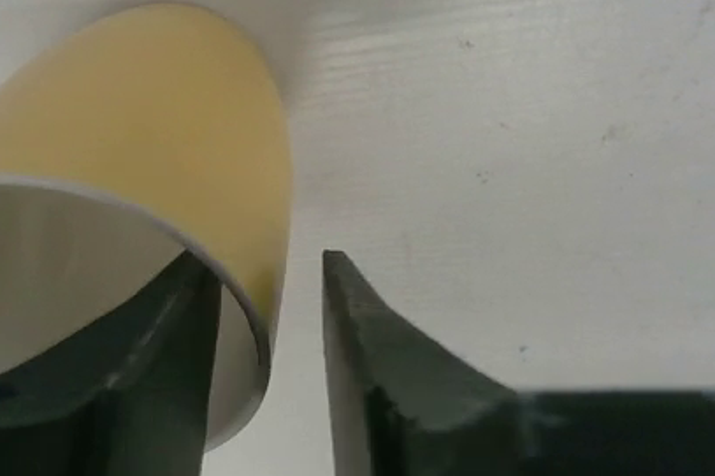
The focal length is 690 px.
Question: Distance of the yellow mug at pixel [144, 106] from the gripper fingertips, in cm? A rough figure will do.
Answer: 4 cm

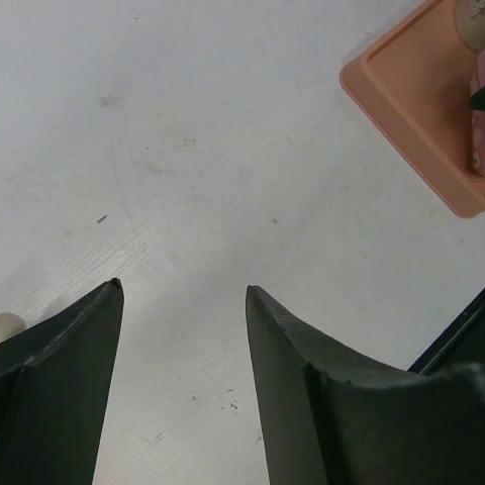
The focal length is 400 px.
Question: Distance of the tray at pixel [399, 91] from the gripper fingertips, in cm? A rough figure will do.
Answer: 43 cm

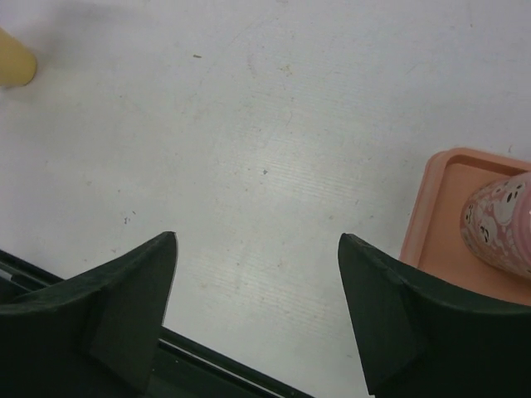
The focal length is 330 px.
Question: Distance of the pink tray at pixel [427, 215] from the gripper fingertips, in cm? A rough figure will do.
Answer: 22 cm

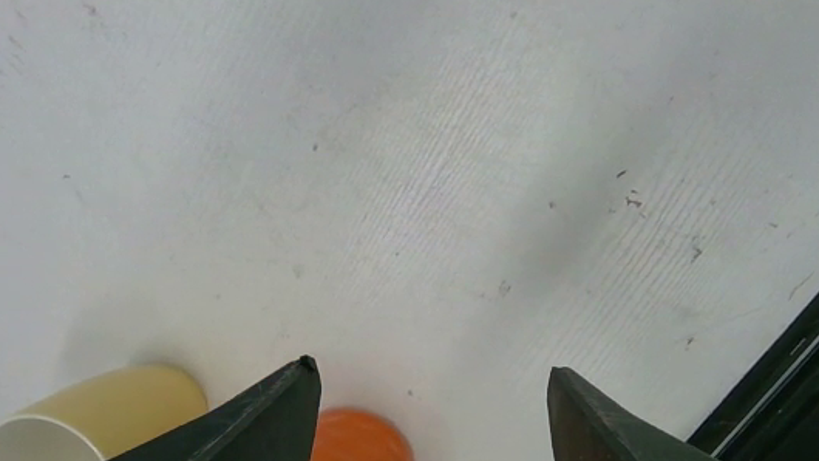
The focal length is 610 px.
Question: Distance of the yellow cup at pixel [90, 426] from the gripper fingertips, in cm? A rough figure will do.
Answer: 23 cm

